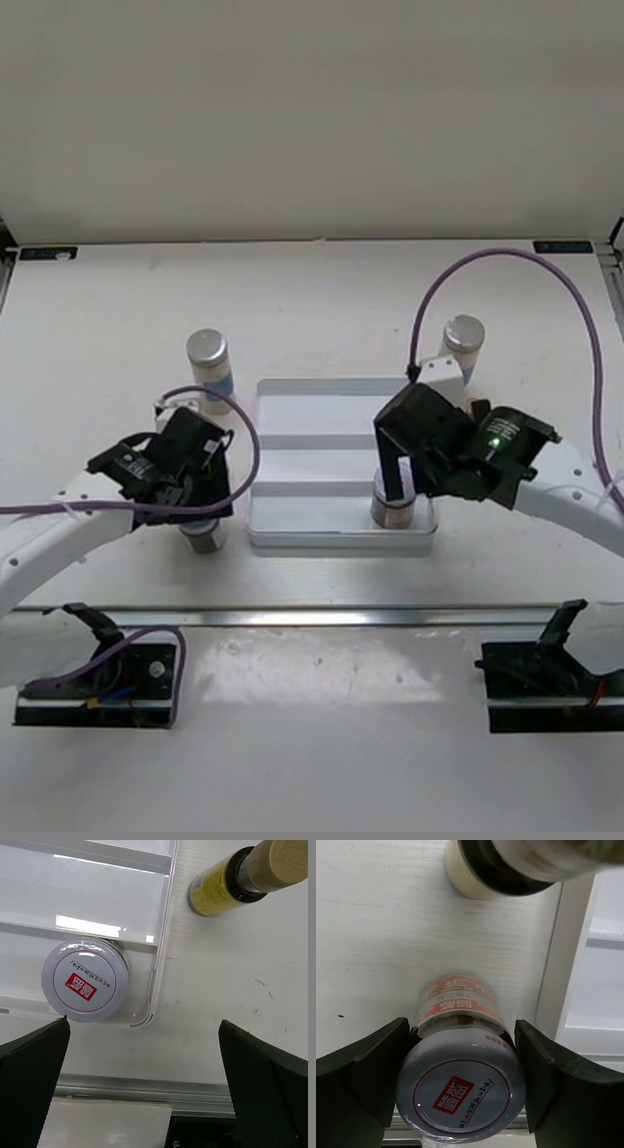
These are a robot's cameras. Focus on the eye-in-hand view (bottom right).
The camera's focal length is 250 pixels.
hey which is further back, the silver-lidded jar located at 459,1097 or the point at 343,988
The point at 343,988

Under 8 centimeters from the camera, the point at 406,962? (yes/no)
No

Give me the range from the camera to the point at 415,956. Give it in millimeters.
183 millimeters

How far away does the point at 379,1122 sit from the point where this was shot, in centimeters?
10.2 centimeters

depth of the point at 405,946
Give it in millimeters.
179 millimeters

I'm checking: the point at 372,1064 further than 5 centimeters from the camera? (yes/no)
Yes

